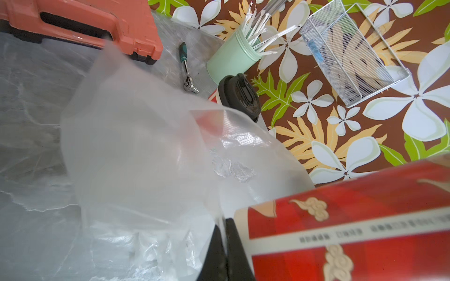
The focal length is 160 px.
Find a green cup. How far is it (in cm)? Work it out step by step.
Location: (235, 57)
Edges: (209, 75), (248, 43)
Apparent size = sqrt((248 - 209)^2 + (75 - 43)^2) = 50 px
Actual size: about 15.2 cm
Depth = focal length * actual size / apparent size = 160 * 15.2 / 50 = 48.6 cm
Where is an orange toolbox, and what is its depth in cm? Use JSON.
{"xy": [80, 21], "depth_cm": 26.3}
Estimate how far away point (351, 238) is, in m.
0.076
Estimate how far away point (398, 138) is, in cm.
46.9
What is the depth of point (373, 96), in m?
0.490
